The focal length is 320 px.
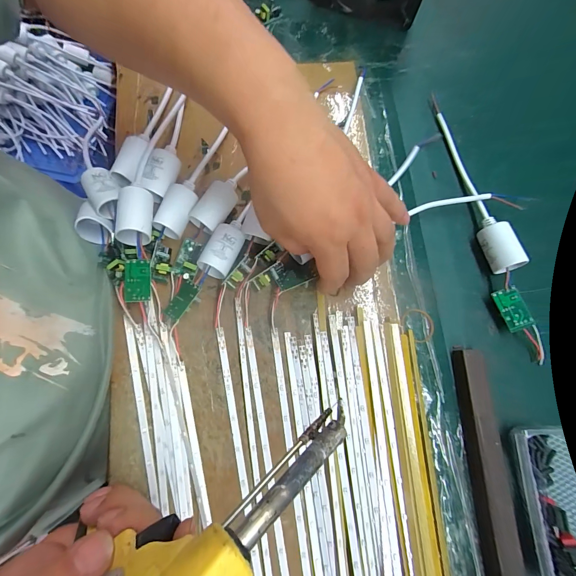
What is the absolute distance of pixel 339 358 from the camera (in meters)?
0.276

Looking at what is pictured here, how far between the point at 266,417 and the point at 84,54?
789mm

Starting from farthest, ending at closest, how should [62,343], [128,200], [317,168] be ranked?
[128,200], [62,343], [317,168]

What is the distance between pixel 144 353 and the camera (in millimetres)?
273

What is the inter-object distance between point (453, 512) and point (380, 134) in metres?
0.366

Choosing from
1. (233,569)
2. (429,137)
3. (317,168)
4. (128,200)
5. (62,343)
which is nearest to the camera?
(233,569)

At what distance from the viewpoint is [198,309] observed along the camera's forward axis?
288 mm

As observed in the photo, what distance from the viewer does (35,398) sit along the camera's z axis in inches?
8.71

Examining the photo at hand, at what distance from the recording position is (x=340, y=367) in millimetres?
275

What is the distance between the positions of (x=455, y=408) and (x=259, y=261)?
0.220 metres

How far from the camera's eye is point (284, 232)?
0.222 metres

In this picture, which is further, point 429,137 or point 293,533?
point 429,137

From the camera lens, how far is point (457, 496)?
266 mm

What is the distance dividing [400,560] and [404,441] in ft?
0.271

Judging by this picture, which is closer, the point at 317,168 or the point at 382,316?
the point at 317,168

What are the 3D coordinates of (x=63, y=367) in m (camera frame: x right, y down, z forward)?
(-0.166, 0.059, 0.235)

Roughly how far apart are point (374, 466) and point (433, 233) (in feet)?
0.731

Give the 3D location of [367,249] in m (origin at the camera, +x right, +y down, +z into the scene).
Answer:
(0.059, -0.028, 0.235)

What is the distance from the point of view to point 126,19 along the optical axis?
0.194 meters

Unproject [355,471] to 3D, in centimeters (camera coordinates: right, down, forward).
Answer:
(5.4, 14.8, 25.7)

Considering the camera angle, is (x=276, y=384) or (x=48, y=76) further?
(x=48, y=76)

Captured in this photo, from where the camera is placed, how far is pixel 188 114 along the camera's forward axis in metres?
0.341

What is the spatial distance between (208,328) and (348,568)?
0.706 feet
